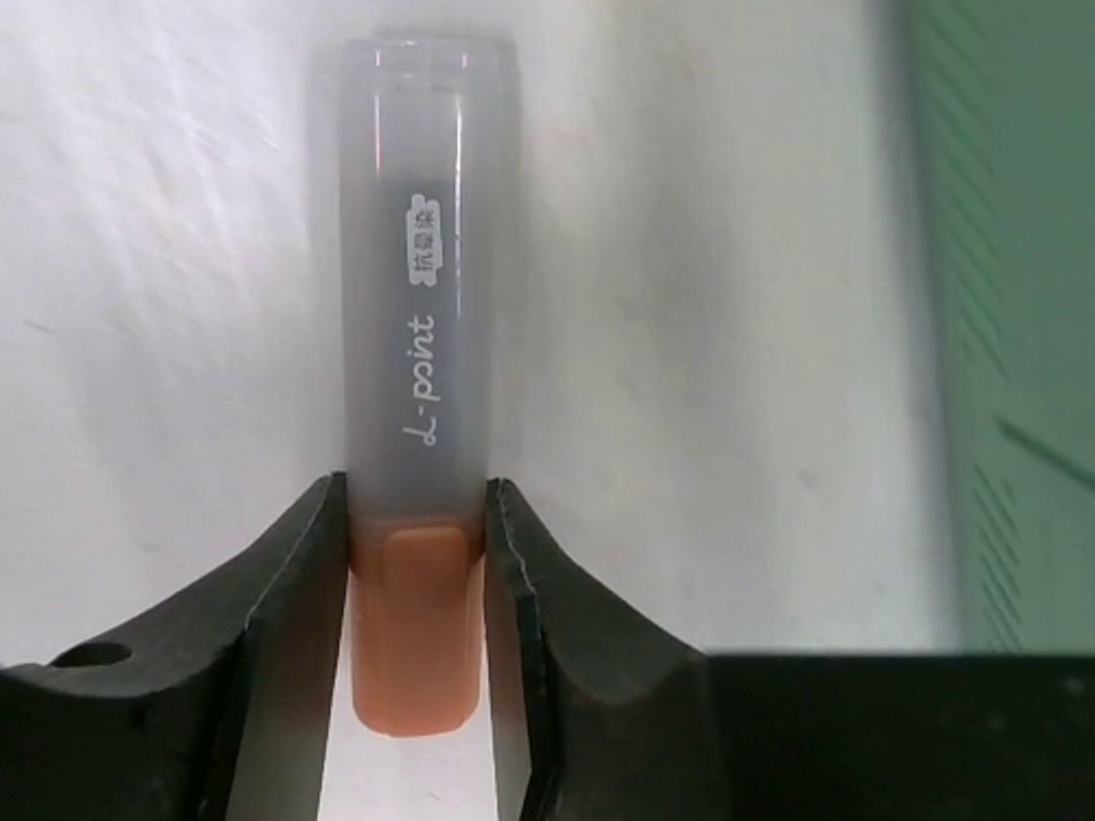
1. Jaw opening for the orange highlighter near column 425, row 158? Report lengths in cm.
2.2 cm
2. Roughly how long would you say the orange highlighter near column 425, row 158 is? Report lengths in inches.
4.4 in
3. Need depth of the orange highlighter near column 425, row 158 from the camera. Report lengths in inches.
4.9 in
